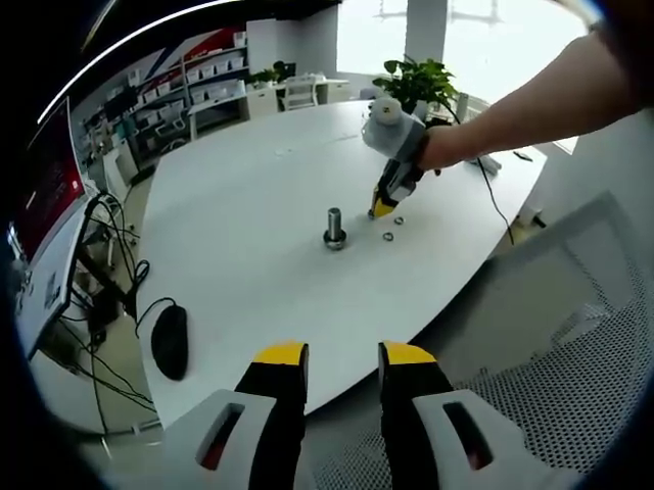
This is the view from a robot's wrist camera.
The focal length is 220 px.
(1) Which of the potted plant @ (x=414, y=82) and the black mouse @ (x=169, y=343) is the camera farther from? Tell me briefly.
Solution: The potted plant is further.
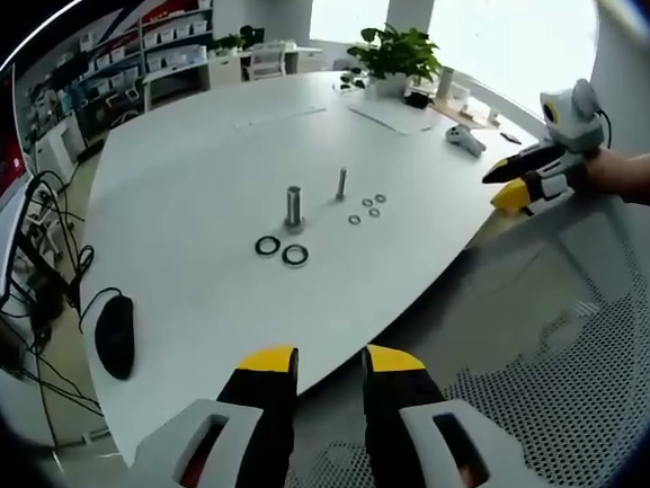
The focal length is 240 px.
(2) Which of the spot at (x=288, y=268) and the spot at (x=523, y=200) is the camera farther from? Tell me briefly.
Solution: The spot at (x=288, y=268) is further.
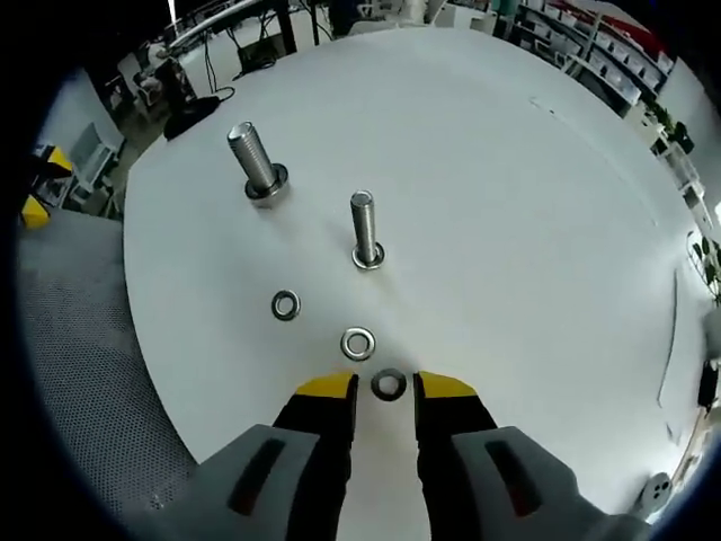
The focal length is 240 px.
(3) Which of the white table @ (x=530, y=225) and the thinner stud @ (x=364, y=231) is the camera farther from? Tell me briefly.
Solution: The white table is further.
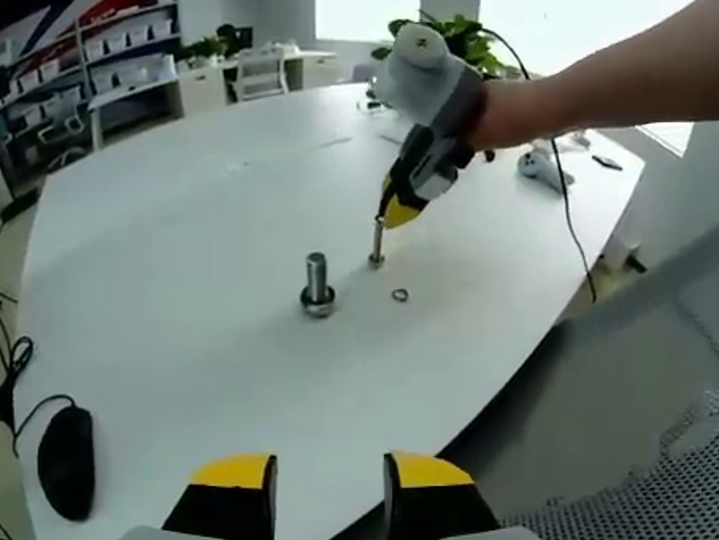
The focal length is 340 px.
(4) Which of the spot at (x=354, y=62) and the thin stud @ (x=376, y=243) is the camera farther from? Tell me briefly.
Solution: The spot at (x=354, y=62) is further.
